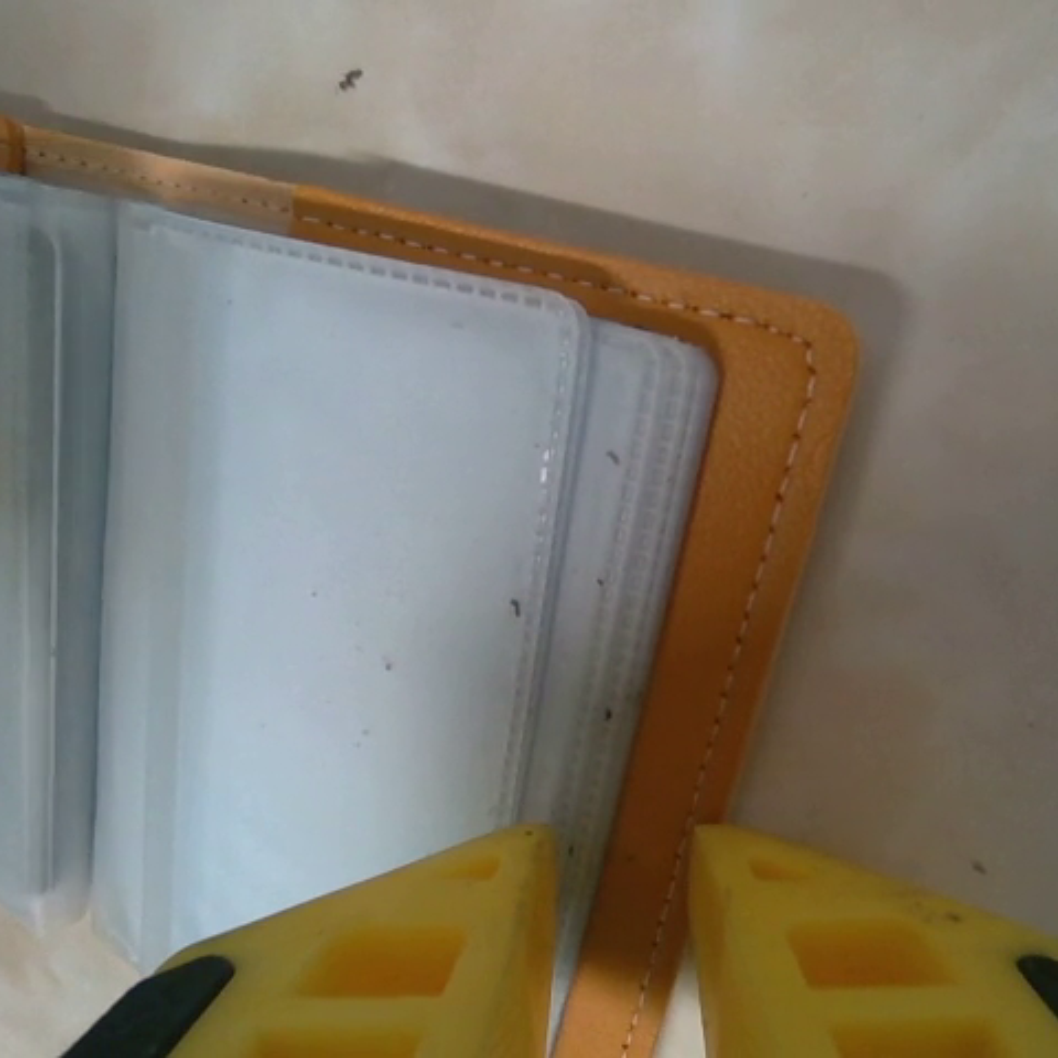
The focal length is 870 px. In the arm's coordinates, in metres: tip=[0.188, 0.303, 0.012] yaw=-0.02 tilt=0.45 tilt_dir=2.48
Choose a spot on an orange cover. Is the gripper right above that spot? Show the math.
Orange cover: pixel (765, 508)
Going straight down, the gripper lands at: (627, 866)
Error right in the image ≈ 0.015 m
Error up in the image ≈ 0.040 m
Image right, in the arm's axes = (cos(yaw), sin(yaw)) = (cos(-0.02), sin(-0.02)) = (1.000, -0.020)
Image up, in the arm's axes = (-sin(yaw), cos(yaw)) = (0.020, 1.000)
Move = error right × image right + error up × image up = 0.015 × (1.000, -0.020) + 0.040 × (0.020, 1.000) = (0.016, 0.040) m
Goal = tip + move = (0.188, 0.303) + (0.016, 0.040) = (0.204, 0.343) m
Length of the move = √(0.016² + 0.040²) = 0.043 m
Lined up (within 0.02 m)? 0.043 ≥ 0.02, so no
